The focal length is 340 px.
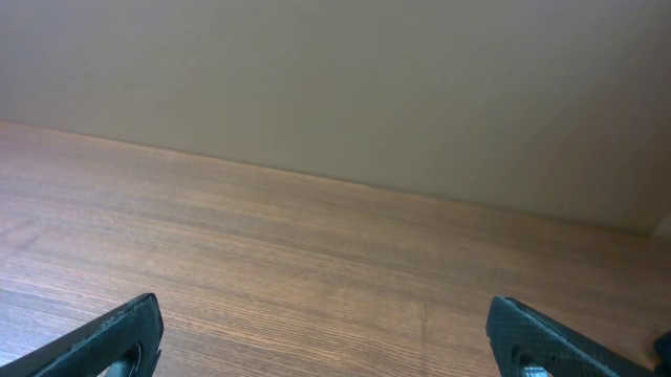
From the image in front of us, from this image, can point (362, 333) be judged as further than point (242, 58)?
No

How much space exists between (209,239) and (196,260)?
43 mm

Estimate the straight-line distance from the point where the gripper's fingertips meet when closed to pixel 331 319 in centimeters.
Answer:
25.7

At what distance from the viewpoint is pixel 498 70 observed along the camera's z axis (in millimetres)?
509

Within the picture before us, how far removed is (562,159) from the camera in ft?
1.81

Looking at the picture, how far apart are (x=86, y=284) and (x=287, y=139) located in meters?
0.37

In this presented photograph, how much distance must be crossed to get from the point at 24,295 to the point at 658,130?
2.710 feet

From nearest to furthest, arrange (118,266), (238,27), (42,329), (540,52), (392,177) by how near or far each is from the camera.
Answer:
1. (42,329)
2. (118,266)
3. (540,52)
4. (238,27)
5. (392,177)

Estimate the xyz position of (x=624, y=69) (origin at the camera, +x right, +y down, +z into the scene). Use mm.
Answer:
(418, -169, 483)

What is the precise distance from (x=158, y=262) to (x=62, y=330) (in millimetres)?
105

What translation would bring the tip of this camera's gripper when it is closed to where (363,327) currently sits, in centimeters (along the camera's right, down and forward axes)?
(3.0, 10.1, 23.6)

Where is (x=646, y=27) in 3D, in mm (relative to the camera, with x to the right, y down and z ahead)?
(424, -216, 457)

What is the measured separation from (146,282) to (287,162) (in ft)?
1.11

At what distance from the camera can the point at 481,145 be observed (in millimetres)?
563

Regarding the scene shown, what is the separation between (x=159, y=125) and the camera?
0.64m

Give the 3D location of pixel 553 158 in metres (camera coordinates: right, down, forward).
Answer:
(0.362, -0.047, 0.554)

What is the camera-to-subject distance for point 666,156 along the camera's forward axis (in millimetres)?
526

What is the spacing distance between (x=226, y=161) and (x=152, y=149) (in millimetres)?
150

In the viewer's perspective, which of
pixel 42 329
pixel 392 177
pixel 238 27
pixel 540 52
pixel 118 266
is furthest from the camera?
pixel 392 177

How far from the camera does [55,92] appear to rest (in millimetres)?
647

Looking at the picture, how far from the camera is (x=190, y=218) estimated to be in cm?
46.1

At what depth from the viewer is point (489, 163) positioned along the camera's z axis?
0.57m

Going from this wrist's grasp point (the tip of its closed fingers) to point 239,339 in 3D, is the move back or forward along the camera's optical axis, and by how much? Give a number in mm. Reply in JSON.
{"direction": "forward", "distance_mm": 205}

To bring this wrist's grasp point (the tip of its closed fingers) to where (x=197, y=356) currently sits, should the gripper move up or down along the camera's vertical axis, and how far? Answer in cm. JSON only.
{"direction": "down", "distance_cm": 10.6}

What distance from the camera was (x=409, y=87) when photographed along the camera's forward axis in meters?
0.54

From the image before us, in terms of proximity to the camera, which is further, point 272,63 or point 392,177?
point 392,177

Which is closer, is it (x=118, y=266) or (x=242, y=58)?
(x=118, y=266)
